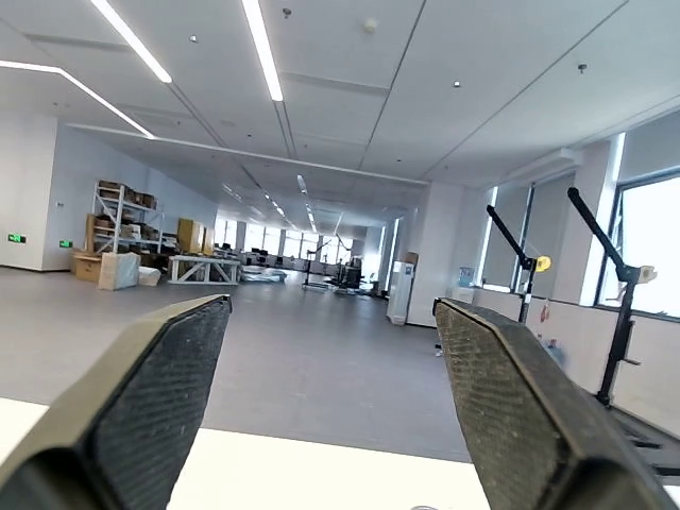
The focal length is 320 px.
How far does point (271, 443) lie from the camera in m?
0.454

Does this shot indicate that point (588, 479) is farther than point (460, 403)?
No

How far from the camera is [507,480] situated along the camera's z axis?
0.066 m

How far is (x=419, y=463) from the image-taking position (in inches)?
18.27

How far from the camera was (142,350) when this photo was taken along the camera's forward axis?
6.3 centimetres

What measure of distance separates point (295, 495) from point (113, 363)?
0.384 m

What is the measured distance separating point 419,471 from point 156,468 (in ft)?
1.530

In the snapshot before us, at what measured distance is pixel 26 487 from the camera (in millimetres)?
46

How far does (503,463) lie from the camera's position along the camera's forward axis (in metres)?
0.067

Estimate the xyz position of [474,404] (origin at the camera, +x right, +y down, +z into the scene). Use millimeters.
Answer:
(32, 30, 77)

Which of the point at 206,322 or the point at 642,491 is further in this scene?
the point at 206,322

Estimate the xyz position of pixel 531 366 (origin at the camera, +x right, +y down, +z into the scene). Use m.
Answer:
(0.037, 0.017, 0.062)

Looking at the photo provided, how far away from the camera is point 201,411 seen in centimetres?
8.7

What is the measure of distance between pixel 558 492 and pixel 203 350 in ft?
0.265

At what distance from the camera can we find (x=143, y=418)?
63 millimetres

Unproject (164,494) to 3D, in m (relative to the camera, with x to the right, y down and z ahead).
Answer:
(-0.039, 0.049, 0.072)

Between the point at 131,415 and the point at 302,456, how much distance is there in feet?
1.425

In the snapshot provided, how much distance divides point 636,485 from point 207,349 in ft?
0.297

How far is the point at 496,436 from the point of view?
0.069 meters

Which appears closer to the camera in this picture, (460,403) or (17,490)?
(17,490)
